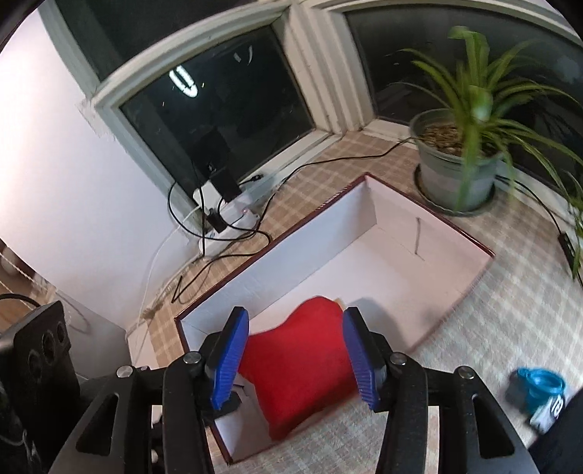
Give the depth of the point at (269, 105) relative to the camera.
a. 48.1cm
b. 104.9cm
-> a
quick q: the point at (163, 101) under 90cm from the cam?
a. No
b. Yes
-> b
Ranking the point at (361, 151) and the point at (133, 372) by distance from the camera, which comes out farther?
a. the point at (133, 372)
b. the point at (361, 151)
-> b
